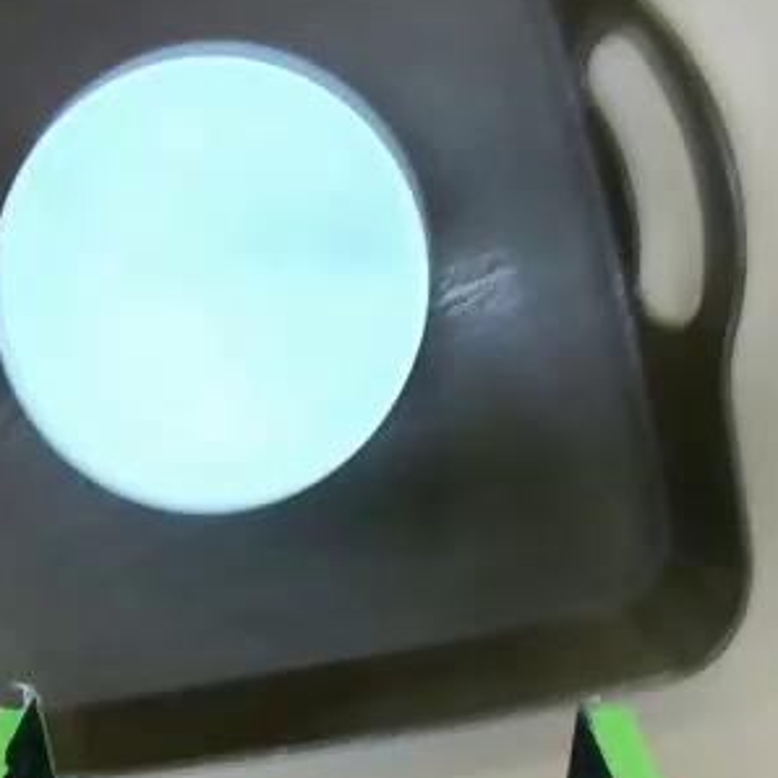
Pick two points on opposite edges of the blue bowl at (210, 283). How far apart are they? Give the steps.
True span ≈ 11.8 cm
Edge pixels: (210, 45), (210, 513)
Span in the image = 513 − 45 = 468 px
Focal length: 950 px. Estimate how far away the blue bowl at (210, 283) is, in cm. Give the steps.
Depth = focal length × true span / span in the image = 950 × 11.8 / 468 = 24.0 cm
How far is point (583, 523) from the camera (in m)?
0.284
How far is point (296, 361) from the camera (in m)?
0.232
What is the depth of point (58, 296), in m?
0.241
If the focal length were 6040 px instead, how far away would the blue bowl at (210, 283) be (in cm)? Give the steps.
Depth = focal length × true span / span in the image = 6040 × 11.8 / 468 = 152.3 cm
